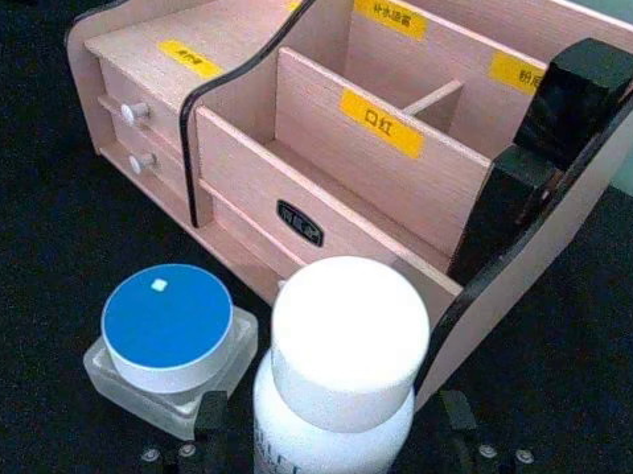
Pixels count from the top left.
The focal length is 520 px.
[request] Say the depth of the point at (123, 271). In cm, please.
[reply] I'd estimate 29.6 centimeters.
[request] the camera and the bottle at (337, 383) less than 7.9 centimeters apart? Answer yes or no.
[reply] No
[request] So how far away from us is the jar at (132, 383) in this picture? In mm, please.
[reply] The jar at (132, 383) sits about 209 millimeters away.
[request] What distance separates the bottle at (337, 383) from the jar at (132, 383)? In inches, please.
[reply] 5.2 inches
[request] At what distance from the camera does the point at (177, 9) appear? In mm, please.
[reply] Estimated at 347 millimeters.
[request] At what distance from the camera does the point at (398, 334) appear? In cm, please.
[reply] The depth is 11.3 centimeters.
